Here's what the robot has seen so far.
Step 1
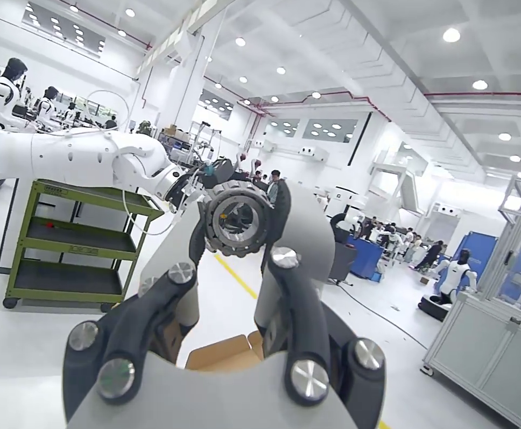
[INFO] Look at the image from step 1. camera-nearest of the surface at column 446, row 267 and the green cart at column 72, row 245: the green cart at column 72, row 245
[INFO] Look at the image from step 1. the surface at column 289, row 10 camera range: 393 centimetres
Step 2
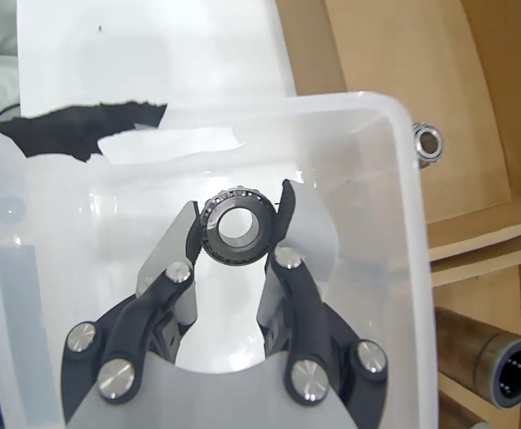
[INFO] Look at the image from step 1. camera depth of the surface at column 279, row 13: 407 centimetres
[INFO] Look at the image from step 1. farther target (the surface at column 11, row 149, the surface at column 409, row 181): the surface at column 409, row 181
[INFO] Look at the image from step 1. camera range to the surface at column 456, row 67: 456 centimetres
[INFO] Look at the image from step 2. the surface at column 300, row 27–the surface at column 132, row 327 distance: 21 centimetres
